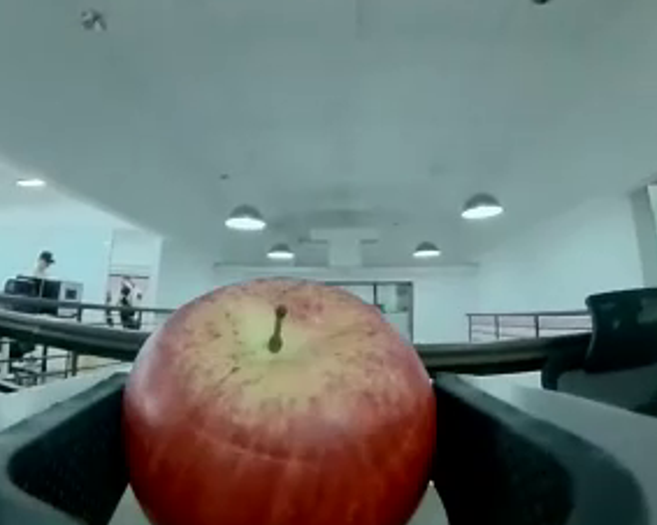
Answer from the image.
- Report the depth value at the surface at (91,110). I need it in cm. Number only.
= 302
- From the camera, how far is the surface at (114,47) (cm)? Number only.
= 271
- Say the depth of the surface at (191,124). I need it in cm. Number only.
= 417
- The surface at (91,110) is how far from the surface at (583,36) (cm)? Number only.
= 520
